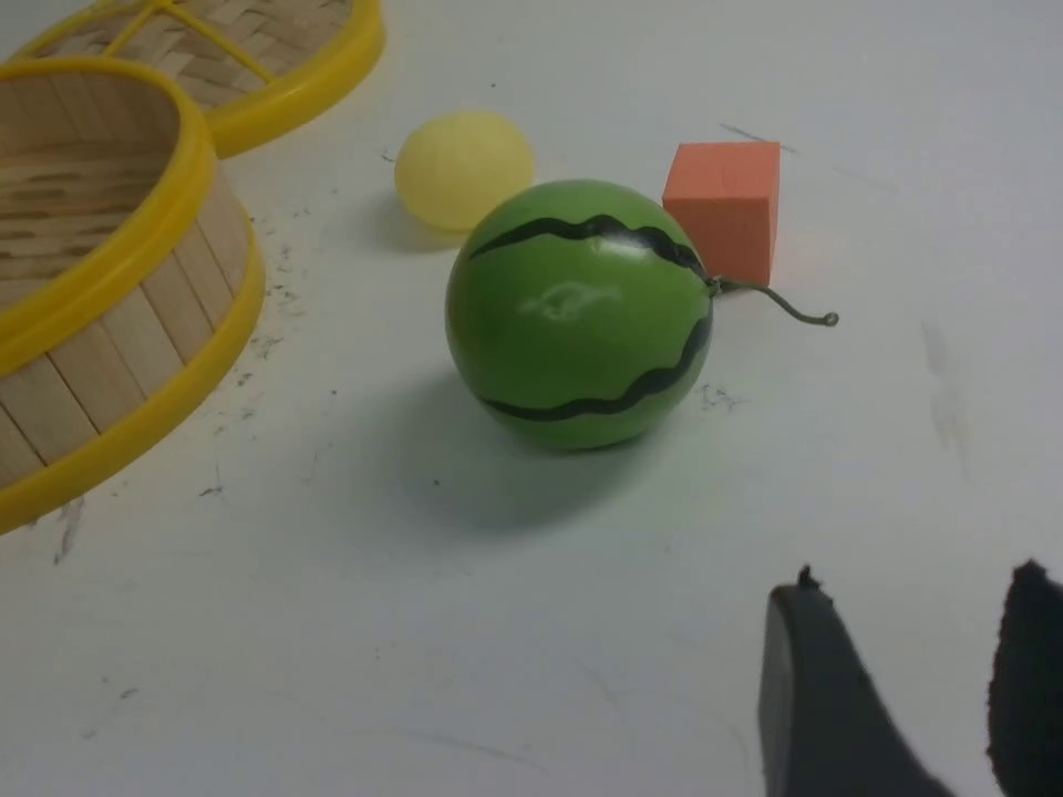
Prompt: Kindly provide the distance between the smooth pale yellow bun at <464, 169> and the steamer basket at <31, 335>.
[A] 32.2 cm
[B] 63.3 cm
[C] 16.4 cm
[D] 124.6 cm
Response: [C] 16.4 cm

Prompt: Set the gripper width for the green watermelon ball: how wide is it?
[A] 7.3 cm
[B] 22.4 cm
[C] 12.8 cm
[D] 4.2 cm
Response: [A] 7.3 cm

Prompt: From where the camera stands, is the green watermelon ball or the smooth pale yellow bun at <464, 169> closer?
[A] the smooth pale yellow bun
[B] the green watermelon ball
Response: [B] the green watermelon ball

